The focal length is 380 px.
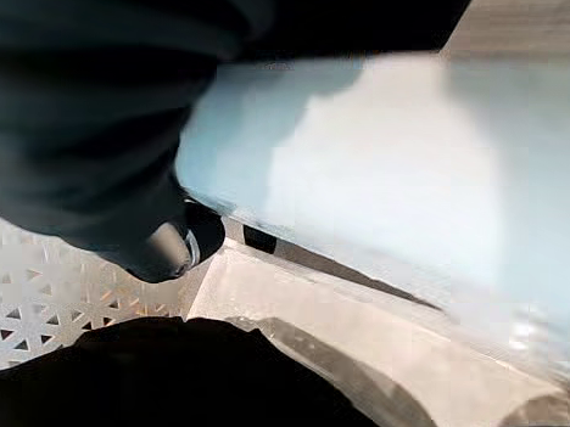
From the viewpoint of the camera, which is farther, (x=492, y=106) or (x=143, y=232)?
(x=143, y=232)

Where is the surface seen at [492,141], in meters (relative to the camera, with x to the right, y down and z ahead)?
(0.024, -0.008, 0.047)

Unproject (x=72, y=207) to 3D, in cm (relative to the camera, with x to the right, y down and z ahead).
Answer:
(-3.8, -0.1, 6.8)

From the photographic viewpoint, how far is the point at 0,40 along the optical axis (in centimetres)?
4.9

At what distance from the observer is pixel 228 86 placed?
0.077 meters

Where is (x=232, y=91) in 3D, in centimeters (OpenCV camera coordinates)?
(-1.0, -2.3, 7.6)

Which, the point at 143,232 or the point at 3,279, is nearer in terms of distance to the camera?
the point at 143,232

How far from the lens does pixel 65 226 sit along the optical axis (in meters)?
0.073

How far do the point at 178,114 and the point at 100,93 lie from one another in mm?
18

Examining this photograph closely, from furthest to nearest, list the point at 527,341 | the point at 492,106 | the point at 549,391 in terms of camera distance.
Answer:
the point at 549,391
the point at 527,341
the point at 492,106

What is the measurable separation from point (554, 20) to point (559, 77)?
0.745 meters

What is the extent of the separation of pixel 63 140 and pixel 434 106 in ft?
0.173

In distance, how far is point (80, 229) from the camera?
2.94 inches

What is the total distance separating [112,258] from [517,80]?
0.274 ft

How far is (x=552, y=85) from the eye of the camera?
4.3 cm

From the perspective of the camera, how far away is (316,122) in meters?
0.065

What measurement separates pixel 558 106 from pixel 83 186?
0.067 metres

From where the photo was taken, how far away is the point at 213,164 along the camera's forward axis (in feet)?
0.258

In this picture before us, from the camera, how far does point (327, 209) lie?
0.064m

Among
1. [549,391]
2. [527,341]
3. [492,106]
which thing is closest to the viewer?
[492,106]

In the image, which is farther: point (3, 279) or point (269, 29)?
point (3, 279)

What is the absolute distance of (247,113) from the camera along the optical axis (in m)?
0.074

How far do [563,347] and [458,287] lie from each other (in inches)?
0.87
